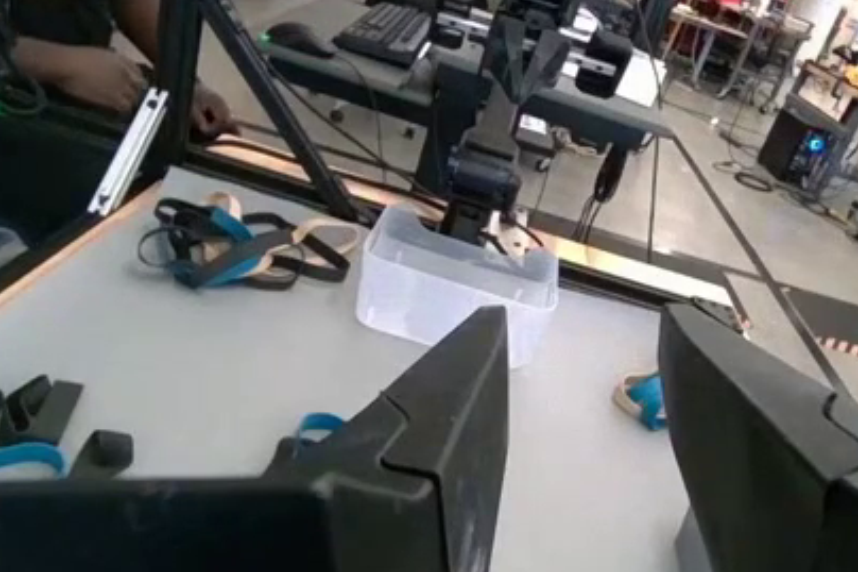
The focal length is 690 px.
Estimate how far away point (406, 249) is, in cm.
74.1
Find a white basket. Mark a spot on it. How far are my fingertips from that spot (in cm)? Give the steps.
Where the fingertips would meet: pixel (591, 337), depth ≈ 10.9 cm
White basket: pixel (415, 281), depth ≈ 65.9 cm
Forward = object depth − fingertip depth = 65.9 − 10.9 = 55.0 cm
Right of the fingertips ≈ -11.4 cm
Down from the fingertips ≈ 4.0 cm
Distance = √(forward² + right² + down²) = √(55.0² + (-11.4)² + 4.0²) = 56.3 cm
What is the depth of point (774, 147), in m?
4.982
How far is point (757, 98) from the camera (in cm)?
534.8
